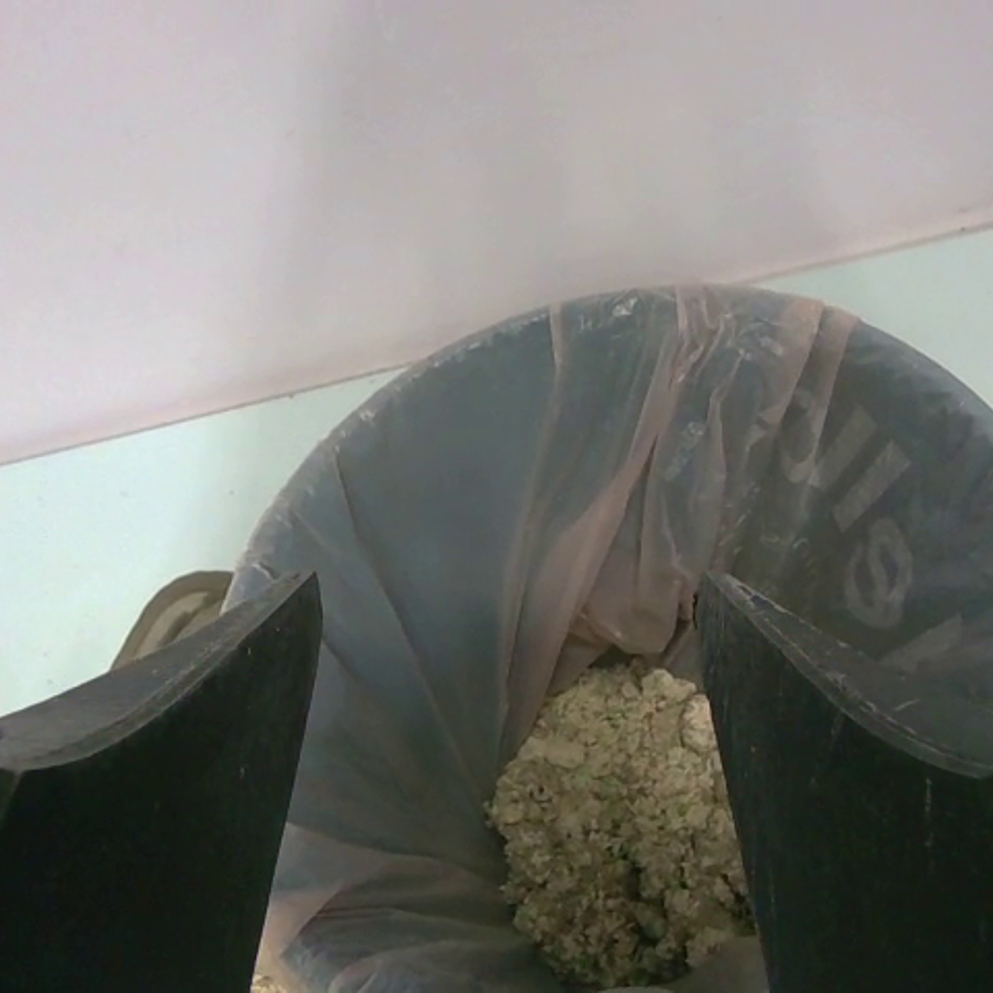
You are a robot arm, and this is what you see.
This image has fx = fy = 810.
* **tool tip to the bagged bin located at (518,516) (cm):** 18.3
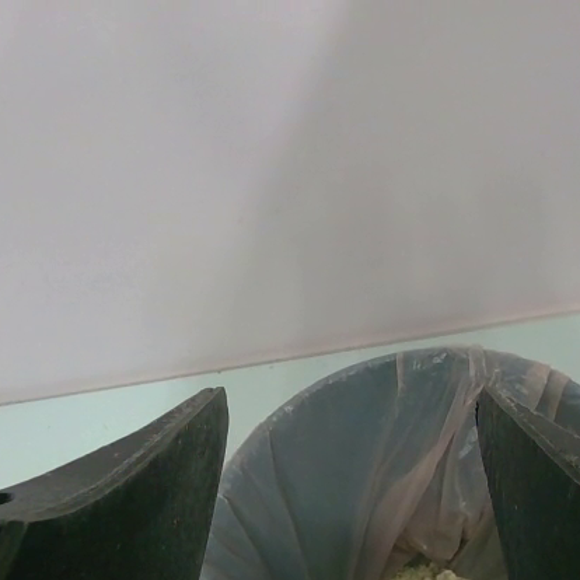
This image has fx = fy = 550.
* **tool tip to the bagged bin located at (359,479) (cm):** 24.1
